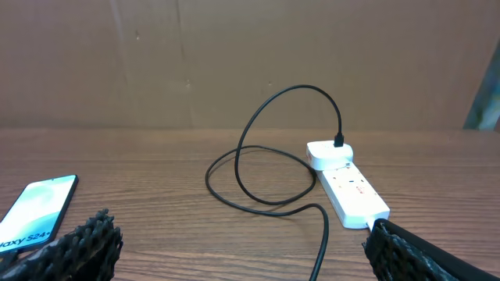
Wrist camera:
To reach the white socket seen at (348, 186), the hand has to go right.
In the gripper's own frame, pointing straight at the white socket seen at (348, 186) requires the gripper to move down.
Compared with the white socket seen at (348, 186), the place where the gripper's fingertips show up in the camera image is lower.
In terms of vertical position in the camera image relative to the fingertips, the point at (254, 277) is further down.
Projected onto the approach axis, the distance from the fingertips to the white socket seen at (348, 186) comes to 24 centimeters.
